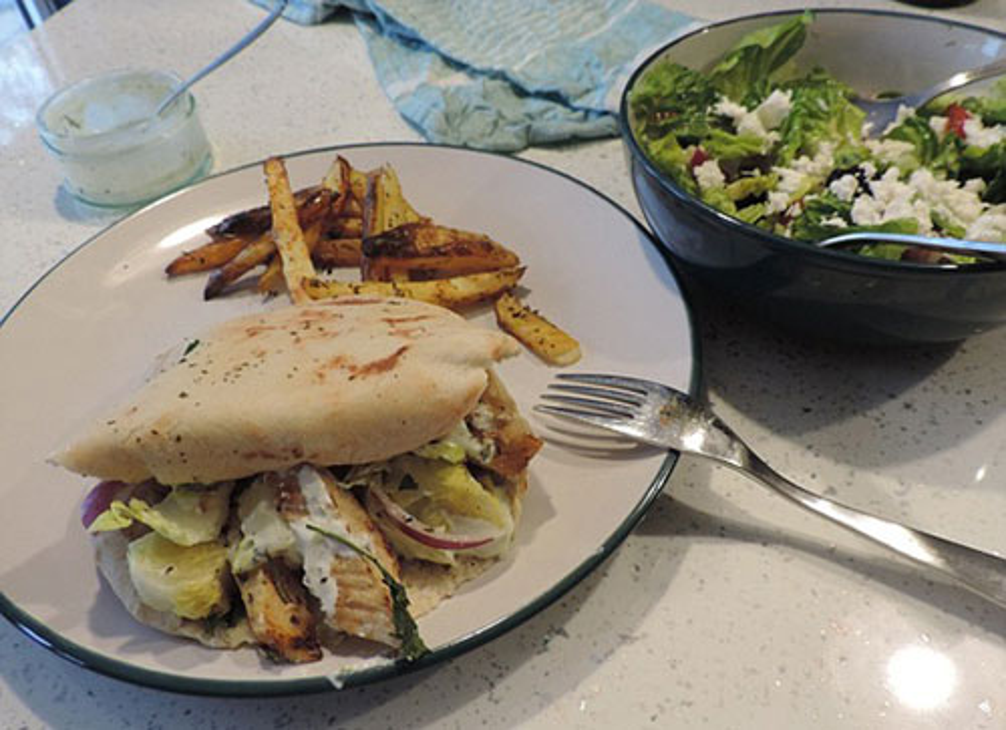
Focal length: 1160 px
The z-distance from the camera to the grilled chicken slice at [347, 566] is 360 mm.
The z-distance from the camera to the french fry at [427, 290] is 488 mm.
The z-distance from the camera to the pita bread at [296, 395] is 374 mm.
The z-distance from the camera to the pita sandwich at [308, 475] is 375 mm.
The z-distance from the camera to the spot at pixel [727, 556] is 407 mm.
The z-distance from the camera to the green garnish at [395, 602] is 353 mm.
